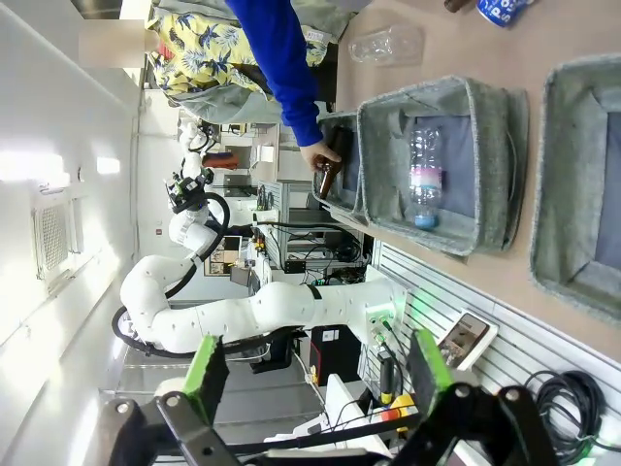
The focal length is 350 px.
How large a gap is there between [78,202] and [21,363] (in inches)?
66.06

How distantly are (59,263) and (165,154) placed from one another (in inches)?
132.44

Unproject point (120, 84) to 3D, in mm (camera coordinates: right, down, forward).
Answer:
(-2758, -2262, 4201)

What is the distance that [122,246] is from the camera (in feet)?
15.25

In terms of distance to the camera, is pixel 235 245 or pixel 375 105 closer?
pixel 375 105

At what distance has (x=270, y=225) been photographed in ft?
7.50

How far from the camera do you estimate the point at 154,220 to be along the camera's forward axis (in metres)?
5.65

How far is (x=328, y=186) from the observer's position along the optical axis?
2.949ft

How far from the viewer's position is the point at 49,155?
234.1 centimetres

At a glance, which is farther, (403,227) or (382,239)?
(382,239)

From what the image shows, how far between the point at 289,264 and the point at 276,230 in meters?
0.29

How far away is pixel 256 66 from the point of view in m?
1.05

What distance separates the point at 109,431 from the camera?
7.7 cm

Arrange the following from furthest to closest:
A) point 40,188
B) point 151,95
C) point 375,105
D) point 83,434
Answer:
point 151,95
point 83,434
point 40,188
point 375,105

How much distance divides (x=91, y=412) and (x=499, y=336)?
12.440 ft

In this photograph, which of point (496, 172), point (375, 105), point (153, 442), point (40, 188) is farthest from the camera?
point (40, 188)

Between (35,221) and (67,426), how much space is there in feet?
5.91

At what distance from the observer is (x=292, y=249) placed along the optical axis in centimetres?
261.1

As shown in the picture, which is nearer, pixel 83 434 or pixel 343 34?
pixel 343 34

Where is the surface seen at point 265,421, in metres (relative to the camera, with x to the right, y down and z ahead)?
(-0.474, 1.870, 3.279)

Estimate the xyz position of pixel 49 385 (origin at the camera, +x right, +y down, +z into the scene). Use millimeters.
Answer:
(-2177, 1205, 2156)

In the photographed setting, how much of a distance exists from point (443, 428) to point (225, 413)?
379.1 cm

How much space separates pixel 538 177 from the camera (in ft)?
0.92
